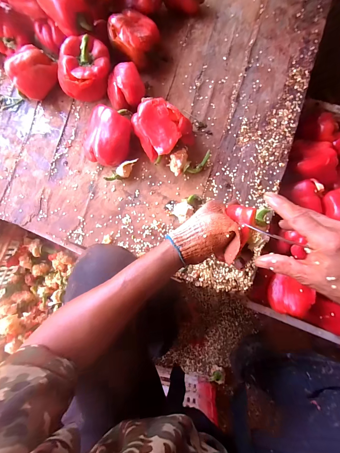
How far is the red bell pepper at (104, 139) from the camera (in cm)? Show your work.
Edge pixels: (107, 106), (107, 166)
True size ≈ 12.6 cm
Size in the image = 166 - 106 = 60 px
Focal length ≈ 230 px
Depth = focal length × true size / size in the image = 230 × 12.6 / 60 = 48.3 cm
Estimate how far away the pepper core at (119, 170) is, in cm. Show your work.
Edge pixels: (109, 181), (137, 158)
True size ≈ 7.6 cm
Size in the image = √((137 - 109)² + (181 - 158)²) = 36 px
Depth = focal length × true size / size in the image = 230 × 7.6 / 36 = 48.6 cm
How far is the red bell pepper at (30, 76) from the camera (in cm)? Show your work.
Edge pixels: (7, 58), (47, 94)
True size ≈ 12.1 cm
Size in the image = √((47 - 7)² + (94 - 58)²) = 54 px
Depth = focal length × true size / size in the image = 230 × 12.1 / 54 = 51.5 cm
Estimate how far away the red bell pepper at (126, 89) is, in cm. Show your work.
Edge pixels: (129, 62), (130, 110)
True size ≈ 10.1 cm
Size in the image = √((130 - 129)² + (110 - 62)²) = 48 px
Depth = focal length × true size / size in the image = 230 × 10.1 / 48 = 48.4 cm
